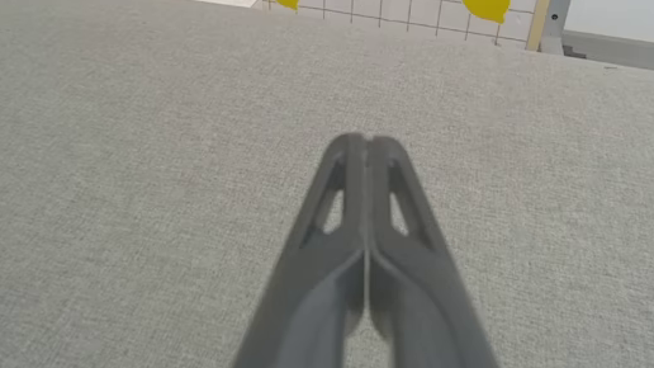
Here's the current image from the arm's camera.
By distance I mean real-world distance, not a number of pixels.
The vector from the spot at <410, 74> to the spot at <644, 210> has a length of 178 mm.
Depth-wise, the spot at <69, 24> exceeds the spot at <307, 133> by 103 mm.
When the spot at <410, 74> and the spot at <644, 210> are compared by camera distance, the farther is the spot at <410, 74>.
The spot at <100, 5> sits 519 mm from the camera.
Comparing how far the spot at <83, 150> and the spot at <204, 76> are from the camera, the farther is the spot at <204, 76>.
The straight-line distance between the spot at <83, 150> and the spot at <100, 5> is 212 mm.
